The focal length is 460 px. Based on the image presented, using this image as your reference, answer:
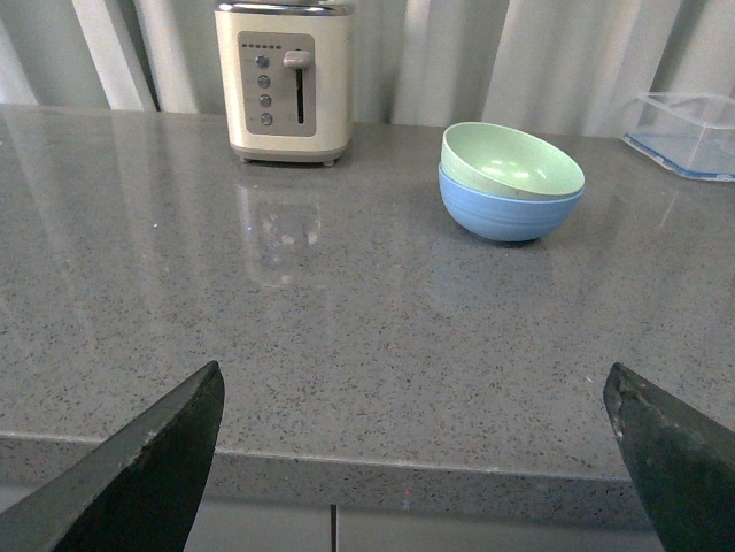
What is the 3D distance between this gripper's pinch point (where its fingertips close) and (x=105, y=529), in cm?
6.1

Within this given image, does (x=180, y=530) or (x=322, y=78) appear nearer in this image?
(x=180, y=530)

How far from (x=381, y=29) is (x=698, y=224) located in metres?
0.538

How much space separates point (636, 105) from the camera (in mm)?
741

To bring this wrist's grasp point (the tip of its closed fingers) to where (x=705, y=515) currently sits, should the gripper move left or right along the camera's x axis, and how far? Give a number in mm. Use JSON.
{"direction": "right", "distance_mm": 46}

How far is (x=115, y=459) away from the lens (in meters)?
0.069

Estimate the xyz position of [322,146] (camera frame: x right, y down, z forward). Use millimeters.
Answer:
(-55, -165, 555)

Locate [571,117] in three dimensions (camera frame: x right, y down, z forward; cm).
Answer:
(35.1, -28.4, 78.5)

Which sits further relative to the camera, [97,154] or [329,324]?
[97,154]

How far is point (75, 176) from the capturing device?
53.2 cm

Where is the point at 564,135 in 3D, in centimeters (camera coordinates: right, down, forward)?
(34.3, -25.7, 79.3)

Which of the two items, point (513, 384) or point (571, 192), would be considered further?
point (571, 192)

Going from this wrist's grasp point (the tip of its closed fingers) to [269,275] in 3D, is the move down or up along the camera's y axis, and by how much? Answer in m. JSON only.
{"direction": "up", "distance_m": 0.027}

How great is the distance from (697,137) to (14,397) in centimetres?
76.7

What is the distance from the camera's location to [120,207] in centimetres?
46.6

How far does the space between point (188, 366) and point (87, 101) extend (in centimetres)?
76.7

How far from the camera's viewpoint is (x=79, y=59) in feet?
2.543

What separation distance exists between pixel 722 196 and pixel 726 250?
182mm

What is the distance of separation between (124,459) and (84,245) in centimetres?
39.4

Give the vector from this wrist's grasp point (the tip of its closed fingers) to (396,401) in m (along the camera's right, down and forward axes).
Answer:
(0.008, 0.046, 0.158)

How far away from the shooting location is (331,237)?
0.426 m

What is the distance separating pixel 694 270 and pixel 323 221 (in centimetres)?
34.1

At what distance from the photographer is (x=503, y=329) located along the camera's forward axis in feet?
1.045

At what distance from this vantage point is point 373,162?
611 mm

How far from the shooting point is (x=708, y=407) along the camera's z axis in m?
0.265

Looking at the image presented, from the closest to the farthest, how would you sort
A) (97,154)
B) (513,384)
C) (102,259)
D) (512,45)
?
(513,384) < (102,259) < (97,154) < (512,45)

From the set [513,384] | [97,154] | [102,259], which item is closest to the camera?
[513,384]
